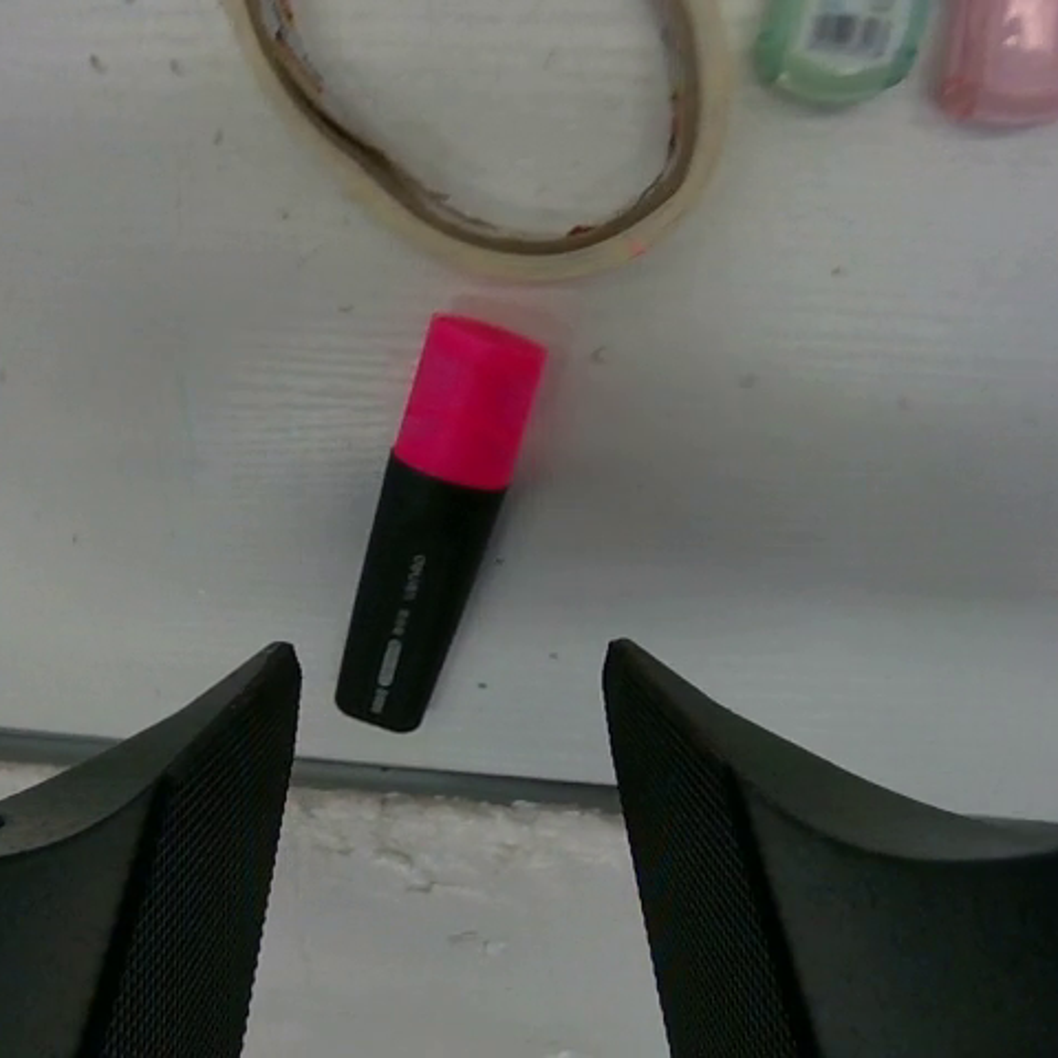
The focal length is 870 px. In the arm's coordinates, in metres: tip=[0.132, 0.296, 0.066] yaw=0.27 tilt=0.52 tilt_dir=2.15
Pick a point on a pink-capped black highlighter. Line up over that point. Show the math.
Pink-capped black highlighter: pixel (439, 519)
Going straight down, the gripper lands at: (495, 533)
Gap right in the picture ≈ -0.012 m
Gap up in the picture ≈ 0.004 m
Picture right, in the arm's axes = (cos(yaw), sin(yaw)) = (cos(0.27), sin(0.27)) = (0.964, 0.267)
Picture up, in the arm's axes = (-sin(yaw), cos(yaw)) = (-0.267, 0.964)
Move = gap right · picture right + gap up · picture up = -0.012 · (0.964, 0.267) + 0.004 · (-0.267, 0.964) = (-0.013, 0.001) m
Goal = tip + move = (0.132, 0.296) + (-0.013, 0.001) = (0.119, 0.297) m
Length of the move = √((-0.013)² + 0.001²) = 0.013 m
Lined up already (within 0.02 m)? 0.013 < 0.02, so yes
